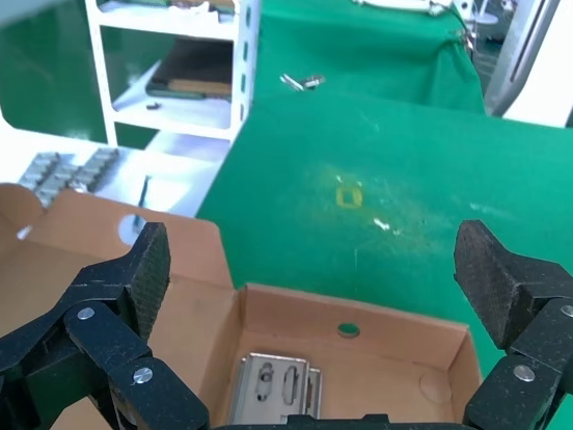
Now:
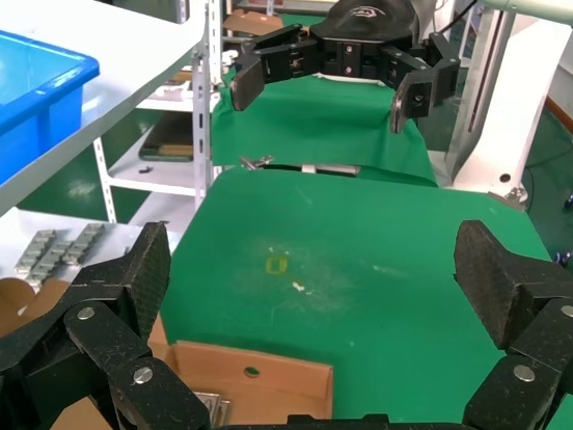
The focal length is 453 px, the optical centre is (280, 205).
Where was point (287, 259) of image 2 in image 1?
[361, 190]
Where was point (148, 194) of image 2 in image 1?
[158, 132]
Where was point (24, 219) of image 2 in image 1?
[20, 138]
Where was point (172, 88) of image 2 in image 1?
[189, 11]
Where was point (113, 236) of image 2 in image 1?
[129, 162]
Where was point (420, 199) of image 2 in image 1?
[510, 133]
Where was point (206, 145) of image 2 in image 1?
[251, 51]
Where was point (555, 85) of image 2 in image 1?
out of view
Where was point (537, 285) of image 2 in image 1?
on the gripper
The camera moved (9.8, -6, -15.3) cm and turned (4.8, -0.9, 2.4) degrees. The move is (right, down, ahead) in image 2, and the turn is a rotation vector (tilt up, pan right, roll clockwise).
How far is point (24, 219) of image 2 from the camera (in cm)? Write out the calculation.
Match in image 1: (20, 138)
Lens distortion: small
Without the rotation = (20, 138) rotated by (-4.8, 0.9, -2.4) degrees = (30, 187)
Parallax in y = 187 - 219 = -32 px
Pixels from centre = 187 - 205 = -18 px
Depth = (focal length * move down - pixels from centre * move ahead) / parallax = (453 * (-6) - (-18) * (-15.3)) / (-32) = (-2718 - 275.4) / (-32) = -2993.4 / (-32) = 93.5 cm
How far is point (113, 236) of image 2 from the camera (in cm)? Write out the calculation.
Match in image 1: (129, 162)
Lens distortion: small
Without the rotation = (129, 162) rotated by (-4.8, 0.9, -2.4) degrees = (137, 206)
Parallax in y = 206 - 236 = -30 px
Pixels from centre = 206 - 205 = 1 px
Depth = (focal length * move down - pixels from centre * move ahead) / parallax = (453 * (-6) - 1 * (-15.3)) / (-30) = (-2718 - (-15.3)) / (-30) = -2702.7 / (-30) = 90.1 cm
